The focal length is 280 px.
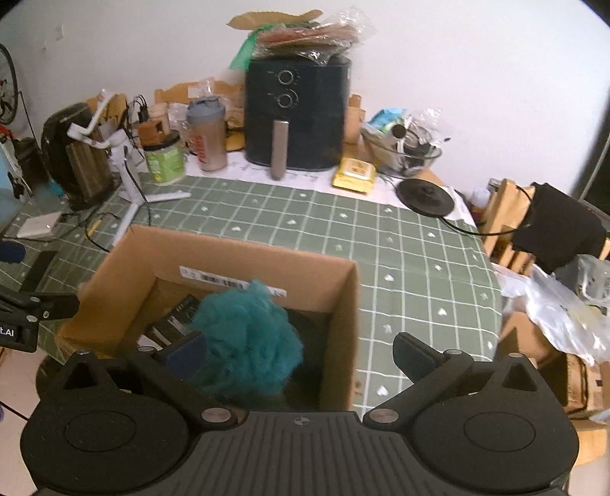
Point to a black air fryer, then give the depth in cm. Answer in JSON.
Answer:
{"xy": [297, 118], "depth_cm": 58.8}

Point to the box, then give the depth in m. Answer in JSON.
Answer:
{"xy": [229, 252], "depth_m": 0.291}

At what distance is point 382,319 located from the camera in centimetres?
42.5

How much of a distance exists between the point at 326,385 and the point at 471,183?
101.6cm

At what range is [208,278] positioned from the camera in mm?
324

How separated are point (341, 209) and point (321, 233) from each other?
0.09m

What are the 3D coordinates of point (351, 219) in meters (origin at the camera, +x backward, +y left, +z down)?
(-0.586, -0.104, -0.095)

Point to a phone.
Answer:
(38,269)

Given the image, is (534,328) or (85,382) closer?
(85,382)

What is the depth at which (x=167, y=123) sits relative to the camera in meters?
0.58

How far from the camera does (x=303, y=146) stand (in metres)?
0.64

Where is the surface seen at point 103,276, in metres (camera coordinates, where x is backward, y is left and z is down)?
(-0.254, 0.211, 0.011)

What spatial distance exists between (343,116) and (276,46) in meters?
0.24

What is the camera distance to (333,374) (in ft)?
0.81

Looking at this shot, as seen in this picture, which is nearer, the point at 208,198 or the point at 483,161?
the point at 208,198

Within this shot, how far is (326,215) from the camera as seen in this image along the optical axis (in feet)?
1.94

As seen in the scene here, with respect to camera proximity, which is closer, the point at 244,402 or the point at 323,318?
the point at 244,402

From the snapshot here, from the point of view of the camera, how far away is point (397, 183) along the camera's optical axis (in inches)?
27.25

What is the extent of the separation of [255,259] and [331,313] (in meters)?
0.11

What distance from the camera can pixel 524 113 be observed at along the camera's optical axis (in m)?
0.66
